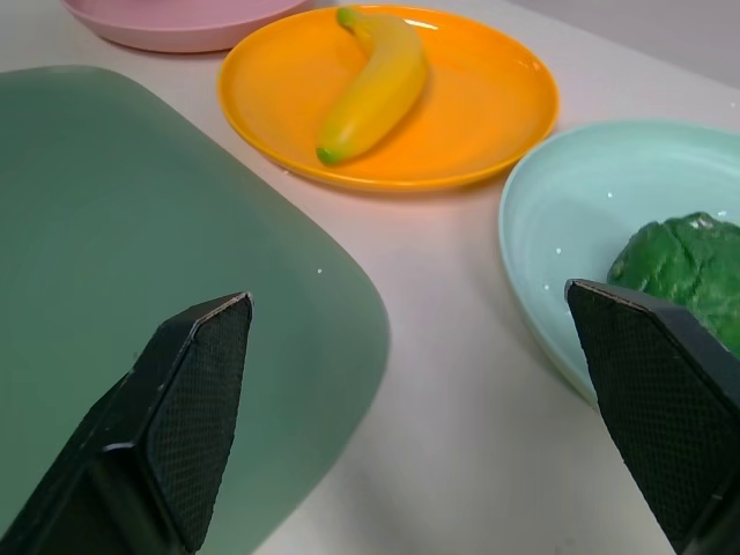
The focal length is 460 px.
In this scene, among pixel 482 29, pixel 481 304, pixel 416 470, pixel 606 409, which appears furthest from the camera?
pixel 482 29

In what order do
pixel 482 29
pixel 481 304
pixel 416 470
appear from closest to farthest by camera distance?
pixel 416 470, pixel 481 304, pixel 482 29

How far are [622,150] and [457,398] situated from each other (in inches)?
6.98

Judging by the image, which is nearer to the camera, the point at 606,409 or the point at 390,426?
the point at 606,409

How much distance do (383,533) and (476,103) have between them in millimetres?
256

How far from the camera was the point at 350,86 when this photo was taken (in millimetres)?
261

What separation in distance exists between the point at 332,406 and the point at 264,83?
8.94 inches

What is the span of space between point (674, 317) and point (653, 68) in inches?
14.12

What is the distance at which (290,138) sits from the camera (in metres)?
0.26

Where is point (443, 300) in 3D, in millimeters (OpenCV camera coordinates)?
(34, 10, 196)

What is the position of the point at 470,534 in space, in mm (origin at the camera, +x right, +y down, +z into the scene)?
(33, 80, 139)

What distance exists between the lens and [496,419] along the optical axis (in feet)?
0.53

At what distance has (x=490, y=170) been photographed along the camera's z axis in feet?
0.75

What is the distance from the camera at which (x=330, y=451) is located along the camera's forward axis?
0.15 m

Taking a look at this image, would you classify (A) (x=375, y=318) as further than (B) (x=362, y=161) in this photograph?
No

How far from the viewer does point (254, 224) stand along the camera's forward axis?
0.22m

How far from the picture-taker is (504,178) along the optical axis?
0.24 meters

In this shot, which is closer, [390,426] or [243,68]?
[390,426]

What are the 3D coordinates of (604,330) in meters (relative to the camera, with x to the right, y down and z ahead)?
(0.046, 0.010, 0.087)

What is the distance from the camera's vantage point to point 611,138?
0.25 m

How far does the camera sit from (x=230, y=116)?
0.25 m

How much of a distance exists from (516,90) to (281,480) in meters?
0.27
